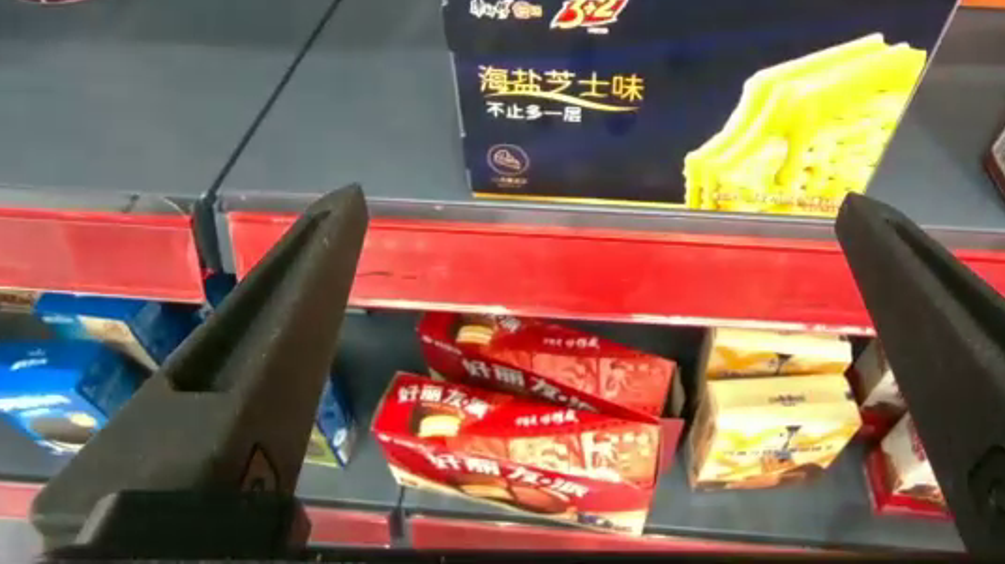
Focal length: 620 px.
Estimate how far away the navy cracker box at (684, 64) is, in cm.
20.0
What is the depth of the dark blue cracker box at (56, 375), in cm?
51.0
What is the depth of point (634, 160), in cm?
22.8
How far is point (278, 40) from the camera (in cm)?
33.7
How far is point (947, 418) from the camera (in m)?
0.087
